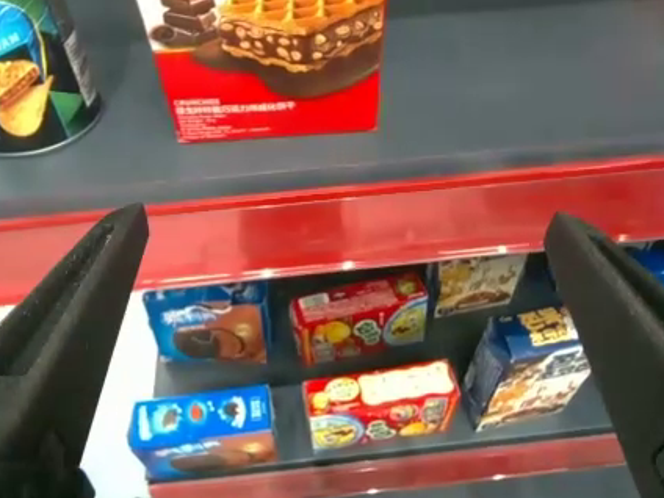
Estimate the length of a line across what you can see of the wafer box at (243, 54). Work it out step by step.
True size: about 9.3 cm
Opposite edges: (155, 54), (381, 54)
Size in pixels = 381 - 155 = 226 px
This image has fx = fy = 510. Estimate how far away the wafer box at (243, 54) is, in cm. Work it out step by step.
Depth = focal length * true size / size in pixels = 510 * 9.3 / 226 = 21.0 cm
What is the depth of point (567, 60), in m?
0.278
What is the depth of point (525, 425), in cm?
54.5
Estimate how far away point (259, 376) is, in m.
0.593
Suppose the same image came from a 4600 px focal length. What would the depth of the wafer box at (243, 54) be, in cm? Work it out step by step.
Depth = focal length * true size / size in pixels = 4600 * 9.3 / 226 = 189.3 cm
